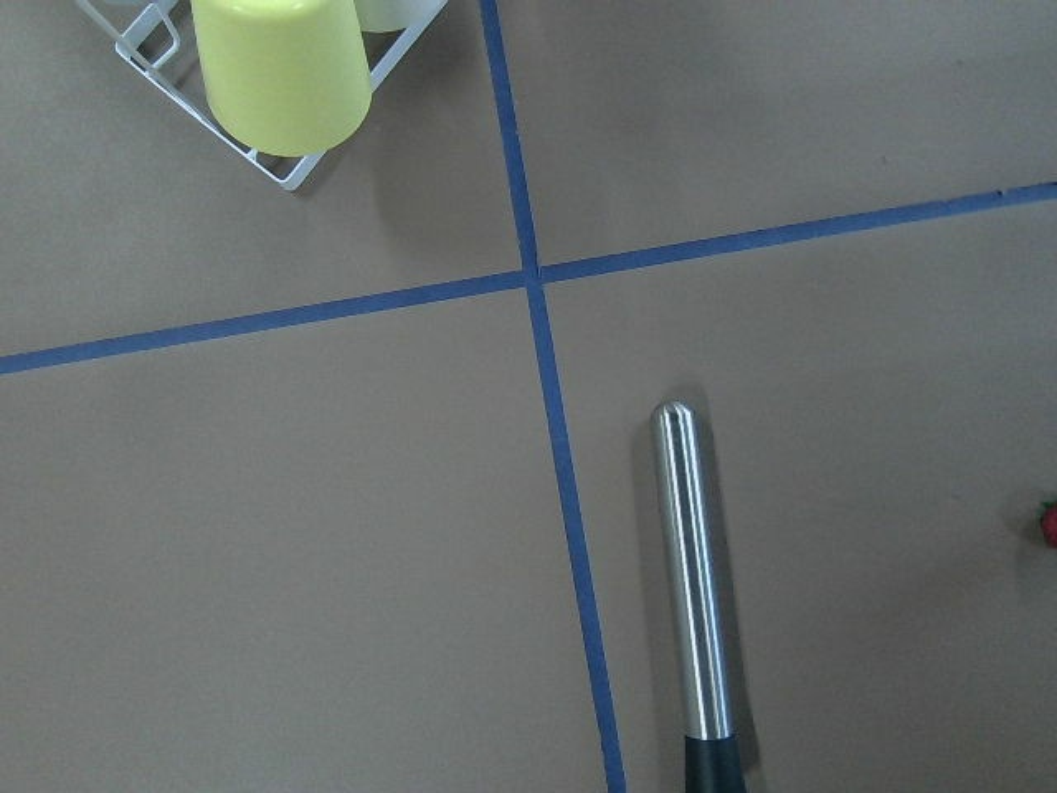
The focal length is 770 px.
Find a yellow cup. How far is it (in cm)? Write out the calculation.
Location: (284, 61)
Edge pixels: (203, 78), (369, 78)
Span in pixels = 369 - 203 = 166 px
Real span: about 6.9 cm
Depth = focal length * real span / span in pixels = 770 * 6.9 / 166 = 32.0 cm
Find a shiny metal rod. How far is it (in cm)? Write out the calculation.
Location: (681, 479)
Edge pixels: (673, 402), (710, 738)
Span in pixels = sqrt((710 - 673)^2 + (738 - 402)^2) = 338 px
Real span: about 17.3 cm
Depth = focal length * real span / span in pixels = 770 * 17.3 / 338 = 39.4 cm
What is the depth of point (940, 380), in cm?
41.9
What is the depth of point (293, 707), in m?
0.42
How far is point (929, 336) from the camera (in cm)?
42.1
